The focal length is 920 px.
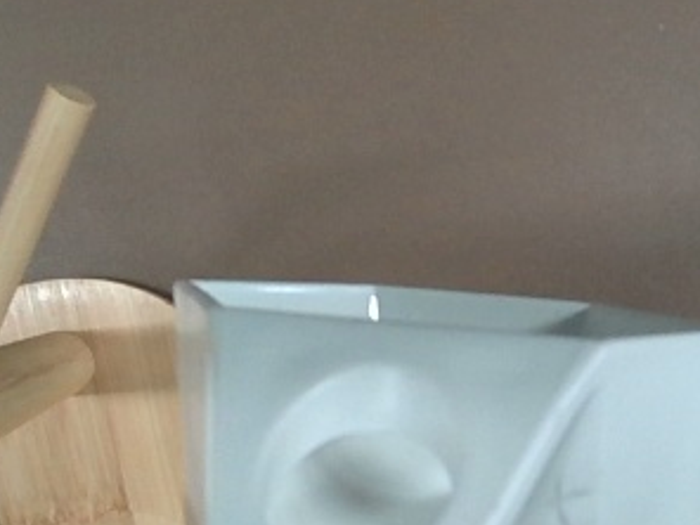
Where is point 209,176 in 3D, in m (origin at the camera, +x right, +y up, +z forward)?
(-0.054, 0.032, 0.379)

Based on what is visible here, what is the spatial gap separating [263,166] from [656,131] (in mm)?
166

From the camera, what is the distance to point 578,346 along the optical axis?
11.0cm

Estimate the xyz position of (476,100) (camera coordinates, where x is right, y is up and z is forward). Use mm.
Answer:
(53, 66, 386)

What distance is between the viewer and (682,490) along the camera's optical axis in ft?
0.397

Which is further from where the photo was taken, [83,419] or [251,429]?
[83,419]

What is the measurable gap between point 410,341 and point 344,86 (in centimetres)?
28.0

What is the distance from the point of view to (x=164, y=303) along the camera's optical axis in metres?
0.366

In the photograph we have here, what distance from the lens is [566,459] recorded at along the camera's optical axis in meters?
0.107

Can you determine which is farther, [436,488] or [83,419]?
[83,419]

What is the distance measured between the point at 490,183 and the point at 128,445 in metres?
0.179

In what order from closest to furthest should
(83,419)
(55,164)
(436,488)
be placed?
(436,488) < (55,164) < (83,419)

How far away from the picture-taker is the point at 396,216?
0.383 m

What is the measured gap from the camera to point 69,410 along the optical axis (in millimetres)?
364

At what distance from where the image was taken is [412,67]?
0.384m

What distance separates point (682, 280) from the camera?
39.1 cm

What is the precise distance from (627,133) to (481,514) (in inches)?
12.52

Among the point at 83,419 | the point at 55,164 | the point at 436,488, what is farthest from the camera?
the point at 83,419

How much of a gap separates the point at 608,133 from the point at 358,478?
0.314m

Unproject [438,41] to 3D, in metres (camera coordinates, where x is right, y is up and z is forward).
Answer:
(0.037, 0.088, 0.385)

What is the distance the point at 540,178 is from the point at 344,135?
0.083 m

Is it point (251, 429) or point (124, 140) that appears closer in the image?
point (251, 429)

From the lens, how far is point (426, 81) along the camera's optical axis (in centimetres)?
38.5
